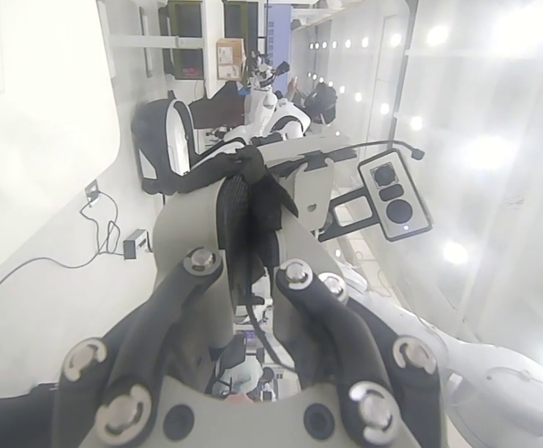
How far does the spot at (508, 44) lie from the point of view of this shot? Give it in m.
4.133 meters
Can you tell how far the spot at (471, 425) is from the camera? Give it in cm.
50.2 centimeters
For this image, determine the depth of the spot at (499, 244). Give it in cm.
447.8 centimeters
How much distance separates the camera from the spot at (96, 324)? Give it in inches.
70.9 inches
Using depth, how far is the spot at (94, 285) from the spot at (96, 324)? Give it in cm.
23.2 centimeters
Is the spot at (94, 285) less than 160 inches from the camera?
Yes
